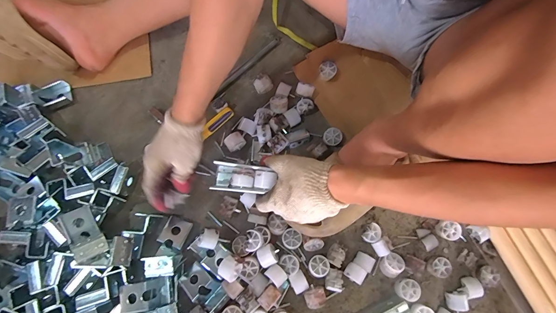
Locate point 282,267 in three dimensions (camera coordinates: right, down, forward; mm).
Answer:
(8, 189, 481)

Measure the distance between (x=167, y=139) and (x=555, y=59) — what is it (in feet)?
1.36

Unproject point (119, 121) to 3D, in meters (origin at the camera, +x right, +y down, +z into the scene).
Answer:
(-0.318, -0.071, 0.564)

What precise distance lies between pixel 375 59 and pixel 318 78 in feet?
0.40

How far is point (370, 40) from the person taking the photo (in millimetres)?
514

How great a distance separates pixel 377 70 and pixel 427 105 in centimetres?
30.1

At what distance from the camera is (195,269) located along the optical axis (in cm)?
49.6

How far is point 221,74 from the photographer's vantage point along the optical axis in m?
0.41

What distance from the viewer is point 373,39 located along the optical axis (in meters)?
0.51

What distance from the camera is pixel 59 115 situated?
0.57 metres

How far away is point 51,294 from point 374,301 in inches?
21.28

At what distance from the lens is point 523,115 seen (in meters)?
0.19

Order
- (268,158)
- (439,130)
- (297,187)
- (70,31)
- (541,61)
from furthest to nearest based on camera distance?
(70,31)
(268,158)
(297,187)
(439,130)
(541,61)

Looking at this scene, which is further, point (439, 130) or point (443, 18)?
point (443, 18)

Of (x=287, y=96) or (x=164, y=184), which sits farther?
(x=287, y=96)

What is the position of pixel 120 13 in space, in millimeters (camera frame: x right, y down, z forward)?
(-300, -273, 536)

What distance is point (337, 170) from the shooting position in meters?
0.36

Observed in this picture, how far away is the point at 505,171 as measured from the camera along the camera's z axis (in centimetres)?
25.6

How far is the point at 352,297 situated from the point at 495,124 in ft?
1.30

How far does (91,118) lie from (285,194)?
440 millimetres

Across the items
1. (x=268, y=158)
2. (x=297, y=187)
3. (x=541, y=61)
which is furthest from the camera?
(x=268, y=158)

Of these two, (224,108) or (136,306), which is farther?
(224,108)

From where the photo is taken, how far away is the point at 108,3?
1.758 feet
